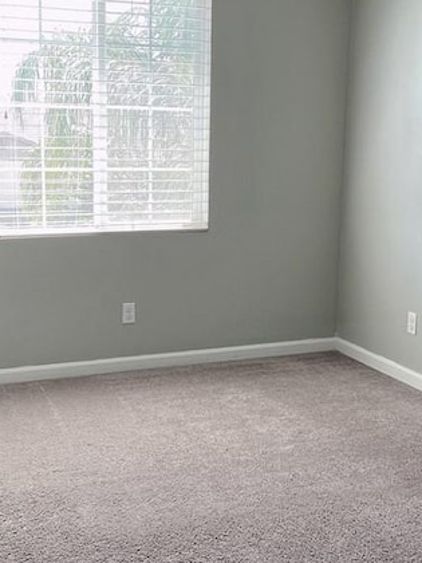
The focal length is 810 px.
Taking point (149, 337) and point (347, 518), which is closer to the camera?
point (347, 518)

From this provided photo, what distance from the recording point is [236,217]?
469cm

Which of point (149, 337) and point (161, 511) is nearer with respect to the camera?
point (161, 511)

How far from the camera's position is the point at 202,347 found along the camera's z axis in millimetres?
4734

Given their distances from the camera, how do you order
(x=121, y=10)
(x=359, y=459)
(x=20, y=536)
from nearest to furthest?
(x=20, y=536)
(x=359, y=459)
(x=121, y=10)

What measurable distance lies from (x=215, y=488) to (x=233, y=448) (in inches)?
16.2

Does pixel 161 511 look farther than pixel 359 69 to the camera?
No

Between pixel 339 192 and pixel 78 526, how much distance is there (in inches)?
112

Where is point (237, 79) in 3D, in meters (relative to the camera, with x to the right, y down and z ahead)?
(0.15, -1.13, 4.55)

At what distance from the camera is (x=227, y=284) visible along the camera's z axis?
4724 millimetres

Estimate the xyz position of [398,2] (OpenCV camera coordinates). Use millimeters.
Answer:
(1013, -1508, 4379)

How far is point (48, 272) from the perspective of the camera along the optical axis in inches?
169

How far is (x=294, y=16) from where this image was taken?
15.2 feet

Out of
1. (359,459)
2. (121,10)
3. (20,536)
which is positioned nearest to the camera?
(20,536)

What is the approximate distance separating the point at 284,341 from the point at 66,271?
4.72 ft

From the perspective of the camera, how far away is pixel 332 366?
4.72 metres

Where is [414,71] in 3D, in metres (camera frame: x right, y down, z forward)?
(1.07, -1.11, 4.29)

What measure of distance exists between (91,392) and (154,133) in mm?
1431

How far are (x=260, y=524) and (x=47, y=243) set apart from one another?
2039mm

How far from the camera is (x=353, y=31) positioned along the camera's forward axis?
4.76 metres

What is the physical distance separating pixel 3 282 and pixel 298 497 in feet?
6.52

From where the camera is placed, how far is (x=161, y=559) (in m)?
2.60

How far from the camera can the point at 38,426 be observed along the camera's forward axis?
12.1 ft
